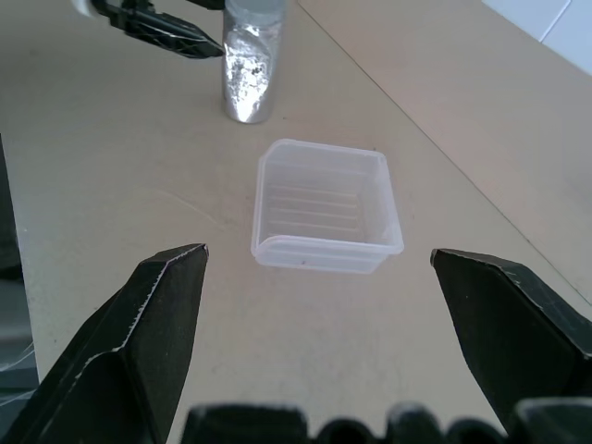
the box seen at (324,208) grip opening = 11.6 centimeters
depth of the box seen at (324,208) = 31.9 centimeters
